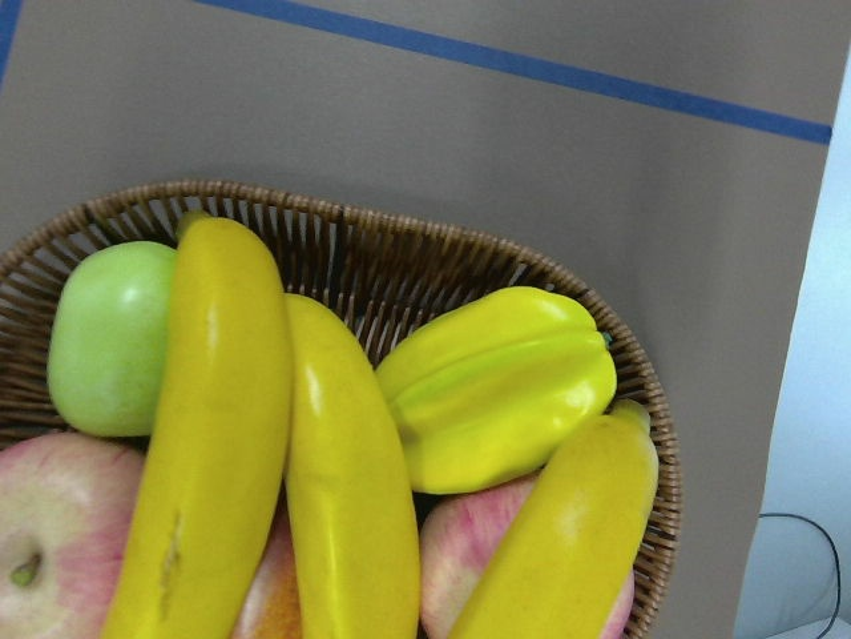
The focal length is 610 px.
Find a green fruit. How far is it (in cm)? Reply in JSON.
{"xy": [108, 338], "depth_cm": 21.2}
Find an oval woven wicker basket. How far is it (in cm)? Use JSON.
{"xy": [388, 272], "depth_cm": 26.7}
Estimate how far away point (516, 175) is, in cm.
29.5
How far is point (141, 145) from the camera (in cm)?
28.6
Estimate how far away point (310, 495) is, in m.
0.188
